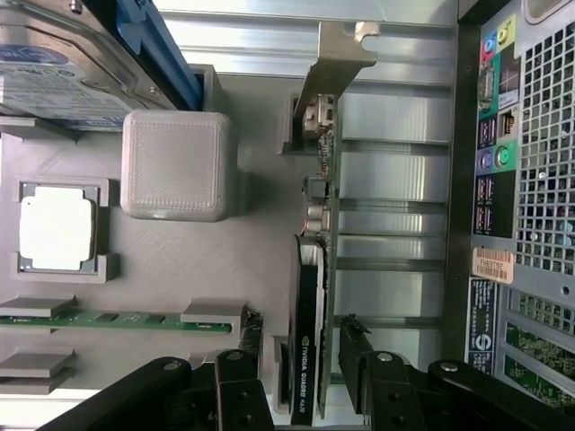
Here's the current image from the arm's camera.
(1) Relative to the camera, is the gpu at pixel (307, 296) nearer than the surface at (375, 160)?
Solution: yes
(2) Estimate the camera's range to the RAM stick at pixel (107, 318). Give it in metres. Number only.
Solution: 0.213
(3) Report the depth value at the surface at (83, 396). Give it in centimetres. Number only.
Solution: 23.4
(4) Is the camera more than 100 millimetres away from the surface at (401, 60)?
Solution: yes
